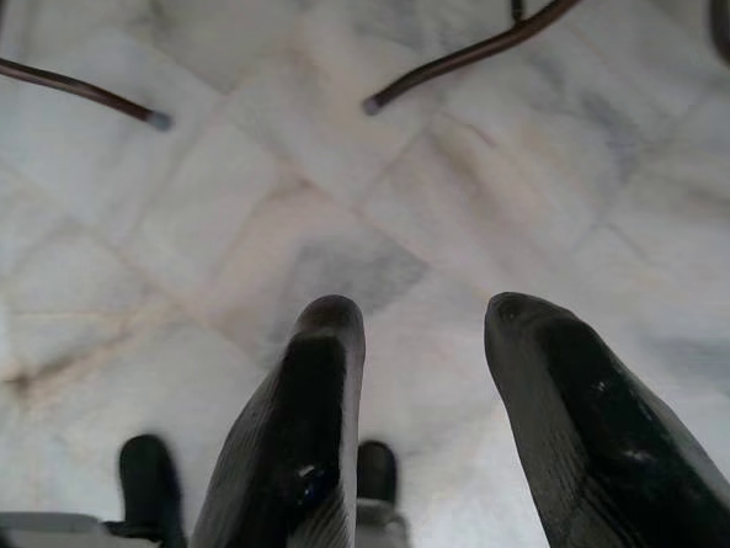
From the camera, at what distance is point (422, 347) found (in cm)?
66.8

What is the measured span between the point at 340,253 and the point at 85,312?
0.381 metres

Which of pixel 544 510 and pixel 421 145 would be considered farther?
pixel 421 145

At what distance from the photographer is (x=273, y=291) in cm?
70.5

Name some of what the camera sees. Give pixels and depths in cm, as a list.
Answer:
- marble floor (348,147): 75.5 cm

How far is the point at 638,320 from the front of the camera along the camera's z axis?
65.6 centimetres

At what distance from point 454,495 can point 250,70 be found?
28.75 inches

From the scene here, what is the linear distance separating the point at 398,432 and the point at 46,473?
1.584 ft

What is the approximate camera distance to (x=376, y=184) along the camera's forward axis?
730 millimetres

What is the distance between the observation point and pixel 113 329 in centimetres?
71.3

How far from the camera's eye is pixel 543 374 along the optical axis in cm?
6.9

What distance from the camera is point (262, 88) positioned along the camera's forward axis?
0.827m

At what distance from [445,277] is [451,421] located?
192 mm

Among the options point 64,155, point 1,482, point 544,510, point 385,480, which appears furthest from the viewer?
point 64,155

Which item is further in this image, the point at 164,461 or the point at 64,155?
the point at 64,155

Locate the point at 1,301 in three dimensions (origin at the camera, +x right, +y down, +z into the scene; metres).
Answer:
(-0.540, 0.040, 0.743)

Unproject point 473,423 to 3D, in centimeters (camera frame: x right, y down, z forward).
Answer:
(14.1, 19.4, 64.0)

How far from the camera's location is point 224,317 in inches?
27.69
